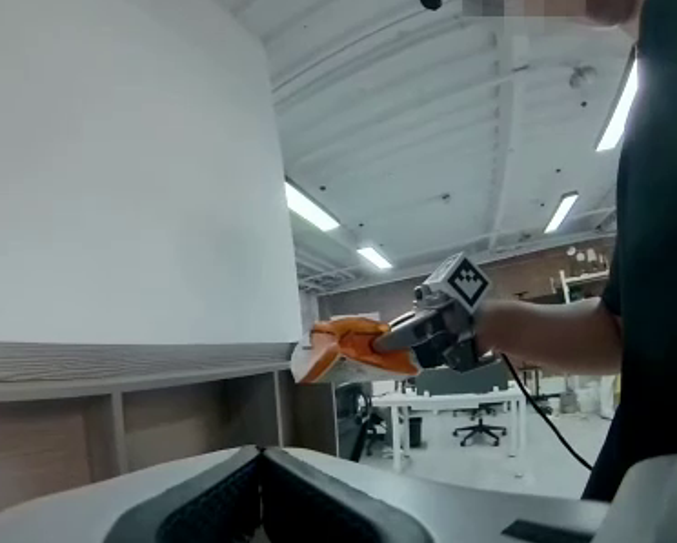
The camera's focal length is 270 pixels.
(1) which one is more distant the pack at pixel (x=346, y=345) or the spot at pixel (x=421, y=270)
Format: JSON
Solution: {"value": "spot at pixel (x=421, y=270)"}
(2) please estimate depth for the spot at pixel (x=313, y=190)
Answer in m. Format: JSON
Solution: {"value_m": 2.927}
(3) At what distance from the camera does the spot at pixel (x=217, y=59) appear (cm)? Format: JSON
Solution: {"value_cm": 84.9}
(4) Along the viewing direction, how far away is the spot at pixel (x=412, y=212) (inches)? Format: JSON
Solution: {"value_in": 146.7}
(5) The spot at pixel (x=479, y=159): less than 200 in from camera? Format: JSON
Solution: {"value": true}
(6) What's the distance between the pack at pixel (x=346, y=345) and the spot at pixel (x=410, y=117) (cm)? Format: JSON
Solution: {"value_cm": 226.7}
